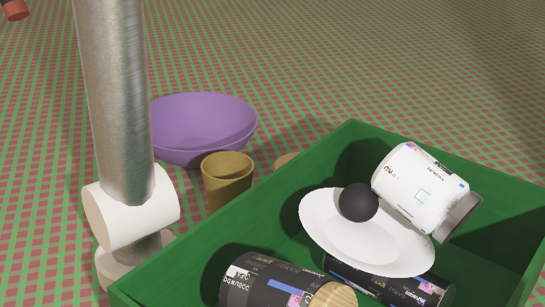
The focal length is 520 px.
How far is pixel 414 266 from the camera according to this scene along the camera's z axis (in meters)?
0.511

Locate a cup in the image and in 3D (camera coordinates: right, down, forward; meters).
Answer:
(226, 170), at (-0.061, 0.022, 0.680)

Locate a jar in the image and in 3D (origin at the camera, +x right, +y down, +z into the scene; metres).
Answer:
(286, 301), at (0.011, 0.114, 0.402)

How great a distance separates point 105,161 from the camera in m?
0.480

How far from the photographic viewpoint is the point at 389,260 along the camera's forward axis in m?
0.524

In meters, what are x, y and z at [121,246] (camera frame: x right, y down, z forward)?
(-0.155, 0.096, 0.531)

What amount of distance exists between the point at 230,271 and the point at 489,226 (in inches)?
12.93

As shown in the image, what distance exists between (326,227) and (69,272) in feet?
0.982

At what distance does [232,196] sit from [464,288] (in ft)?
0.933

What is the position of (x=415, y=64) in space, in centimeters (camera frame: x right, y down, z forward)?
(30.8, -19.2, 113.7)

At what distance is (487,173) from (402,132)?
31.0cm

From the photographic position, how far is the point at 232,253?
21.50 inches

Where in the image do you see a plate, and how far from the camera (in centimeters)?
[367,239], 54.6 centimeters

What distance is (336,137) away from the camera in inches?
25.41

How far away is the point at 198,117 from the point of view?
0.863 metres

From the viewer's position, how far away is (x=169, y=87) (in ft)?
3.316

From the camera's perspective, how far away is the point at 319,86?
40.62 inches
